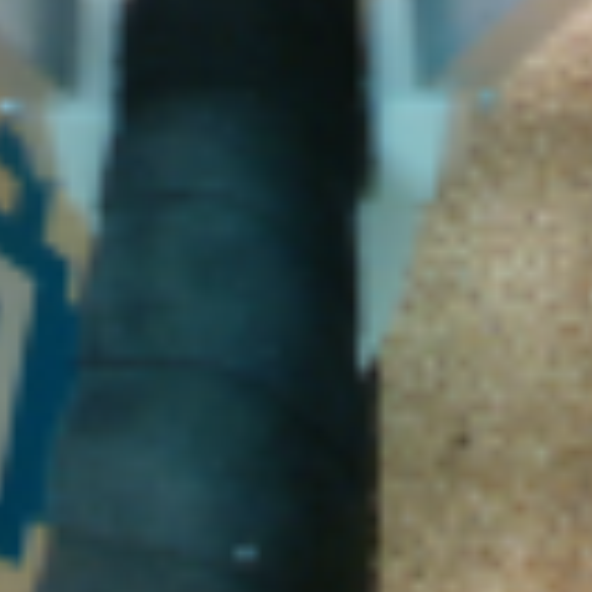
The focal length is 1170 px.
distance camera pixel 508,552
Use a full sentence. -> Relative to the camera, pixel 508,552 sits at a depth of 26.8 centimeters.
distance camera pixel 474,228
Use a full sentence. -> Relative to the camera, pixel 474,228 sits at a depth of 31.0 centimeters.
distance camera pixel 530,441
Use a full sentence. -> Relative to the camera, pixel 530,441 sits at a depth of 27.8 centimeters.
